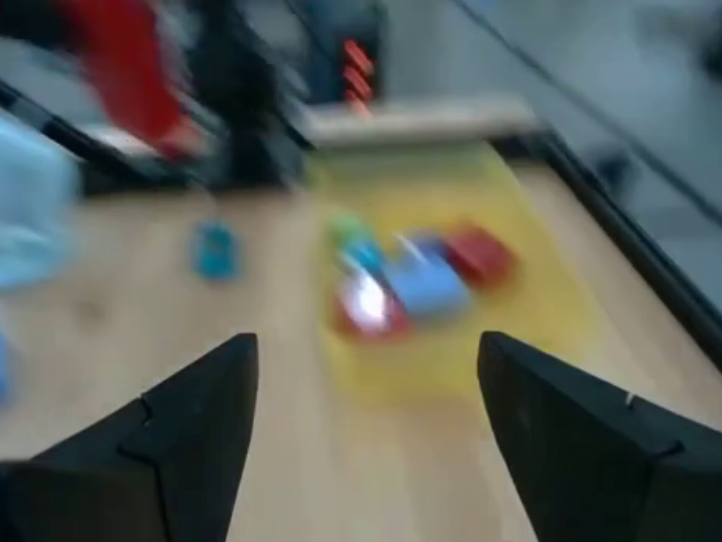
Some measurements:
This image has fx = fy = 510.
Q1. Tell me whether the red block at pixel x=480, y=257 is left or right of the end effector.
(A) right
(B) left
A1. A

Q2. What's the left-right separation from the fingertips to the blue block at pixel x=425, y=281?
(A) 3 inches left
(B) 3 inches right
A2. B

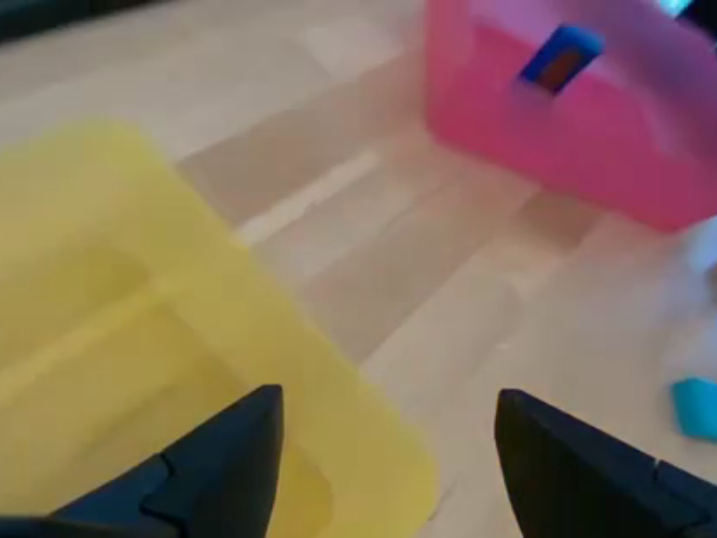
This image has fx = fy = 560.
Q3. Tell me whether the yellow tray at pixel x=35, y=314 is left or right of the end effector.
(A) left
(B) right
A3. A

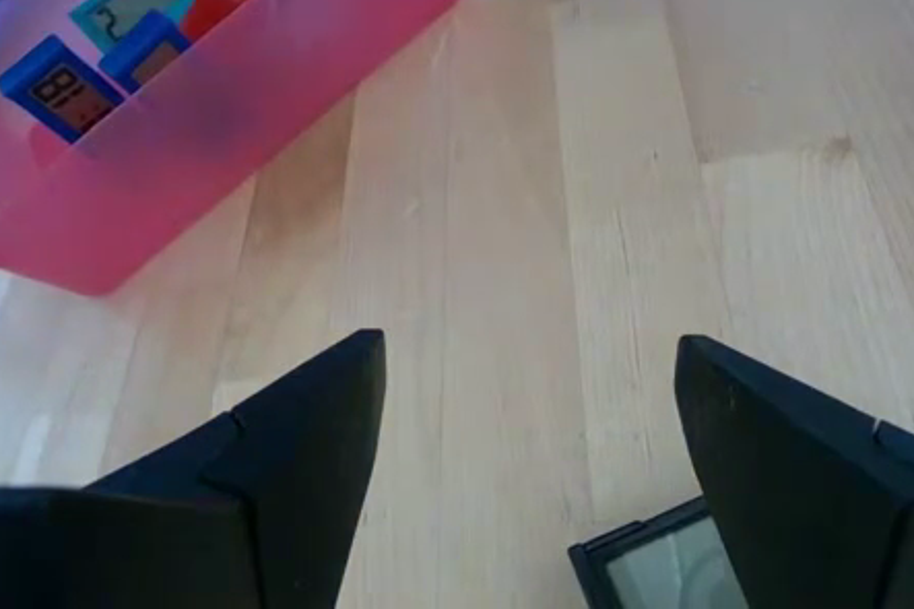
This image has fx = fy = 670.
Q4. Tell me whether the blue block at pixel x=58, y=89 is left or right of the end effector.
(A) left
(B) right
A4. A

